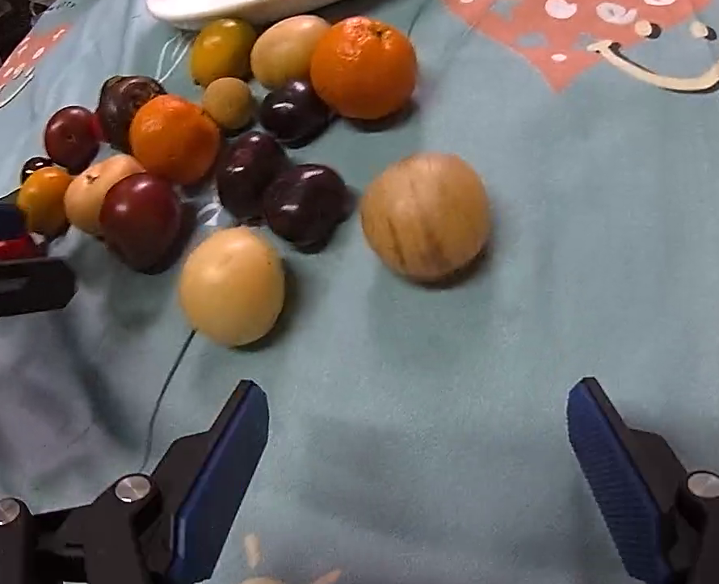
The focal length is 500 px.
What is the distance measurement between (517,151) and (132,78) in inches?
8.34

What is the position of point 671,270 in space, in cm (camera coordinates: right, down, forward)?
(9.9, -0.6, 13.6)

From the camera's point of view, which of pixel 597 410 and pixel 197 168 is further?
pixel 197 168

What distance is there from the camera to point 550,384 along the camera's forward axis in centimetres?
13.6

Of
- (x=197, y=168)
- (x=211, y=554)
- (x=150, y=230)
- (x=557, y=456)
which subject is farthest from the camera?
(x=197, y=168)

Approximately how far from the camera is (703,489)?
2.52 inches

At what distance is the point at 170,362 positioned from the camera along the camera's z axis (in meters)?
0.18

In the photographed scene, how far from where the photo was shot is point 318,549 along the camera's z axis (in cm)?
13.3

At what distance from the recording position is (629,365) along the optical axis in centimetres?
13.0

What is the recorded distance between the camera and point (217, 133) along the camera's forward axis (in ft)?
0.72

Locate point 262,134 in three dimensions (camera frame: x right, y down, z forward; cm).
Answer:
(-4.0, -6.3, 19.3)

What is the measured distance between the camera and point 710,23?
17.2 cm

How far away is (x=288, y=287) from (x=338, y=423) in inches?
2.20

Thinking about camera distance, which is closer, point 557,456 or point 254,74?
point 557,456

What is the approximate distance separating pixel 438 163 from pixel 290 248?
2.83 inches

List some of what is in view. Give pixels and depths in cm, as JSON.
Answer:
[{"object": "striped tan fruit", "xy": [426, 215], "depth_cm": 14.1}, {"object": "pale yellow fruit", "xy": [231, 285], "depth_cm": 15.7}]

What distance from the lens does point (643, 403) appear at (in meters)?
0.12

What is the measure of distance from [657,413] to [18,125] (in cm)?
49.7
